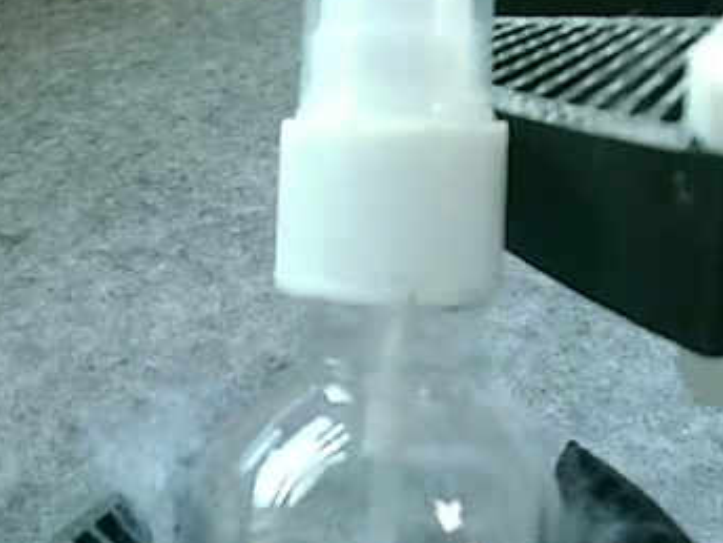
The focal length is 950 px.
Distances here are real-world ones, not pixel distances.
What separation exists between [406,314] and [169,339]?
0.594 feet

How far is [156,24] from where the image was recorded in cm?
39.6

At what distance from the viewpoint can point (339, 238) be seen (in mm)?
93

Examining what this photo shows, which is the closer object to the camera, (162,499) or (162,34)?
(162,499)

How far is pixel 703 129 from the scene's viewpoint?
0.295 ft

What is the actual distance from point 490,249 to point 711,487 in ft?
0.55

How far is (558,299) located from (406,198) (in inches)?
7.82

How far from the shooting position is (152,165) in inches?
12.84

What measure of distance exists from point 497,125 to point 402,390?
2.8 centimetres

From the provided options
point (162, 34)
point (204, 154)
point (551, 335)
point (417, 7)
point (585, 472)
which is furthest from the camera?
point (162, 34)

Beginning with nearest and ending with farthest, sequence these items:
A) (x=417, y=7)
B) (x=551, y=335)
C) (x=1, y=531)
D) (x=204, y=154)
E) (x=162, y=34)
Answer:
(x=417, y=7)
(x=1, y=531)
(x=551, y=335)
(x=204, y=154)
(x=162, y=34)

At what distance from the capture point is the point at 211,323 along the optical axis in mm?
271

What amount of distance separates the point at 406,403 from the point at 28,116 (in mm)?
288

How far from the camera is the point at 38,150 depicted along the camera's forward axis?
331mm

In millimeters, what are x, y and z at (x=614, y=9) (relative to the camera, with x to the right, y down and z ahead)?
(33, -34, 133)

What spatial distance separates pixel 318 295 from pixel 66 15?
34.7 centimetres

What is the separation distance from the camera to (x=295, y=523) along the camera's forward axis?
0.09 meters

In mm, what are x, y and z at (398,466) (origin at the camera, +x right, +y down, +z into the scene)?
(4, 20, 96)

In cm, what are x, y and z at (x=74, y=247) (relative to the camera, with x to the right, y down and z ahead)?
(-9.0, -0.8, 29.3)

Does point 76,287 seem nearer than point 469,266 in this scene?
No

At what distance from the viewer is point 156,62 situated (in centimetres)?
37.5

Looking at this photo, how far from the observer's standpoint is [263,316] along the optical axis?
10.80 inches

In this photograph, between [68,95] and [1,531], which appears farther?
[68,95]
